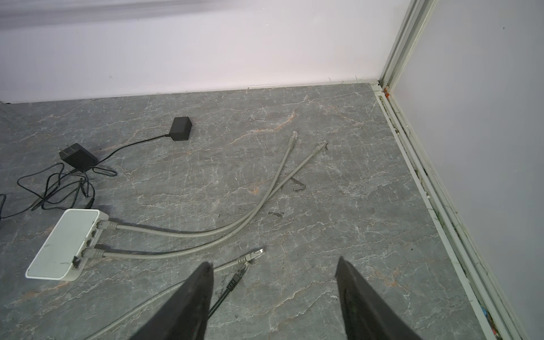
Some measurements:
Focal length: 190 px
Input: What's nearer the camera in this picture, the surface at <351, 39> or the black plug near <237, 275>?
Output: The black plug near <237, 275>
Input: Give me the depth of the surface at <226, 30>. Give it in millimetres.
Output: Approx. 463 mm
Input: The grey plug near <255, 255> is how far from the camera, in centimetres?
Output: Approx. 29.7 cm
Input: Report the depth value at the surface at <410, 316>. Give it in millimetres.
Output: Approx. 258 mm
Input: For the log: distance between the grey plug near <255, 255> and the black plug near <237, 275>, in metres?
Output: Approx. 0.036 m
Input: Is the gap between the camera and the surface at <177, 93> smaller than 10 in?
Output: No
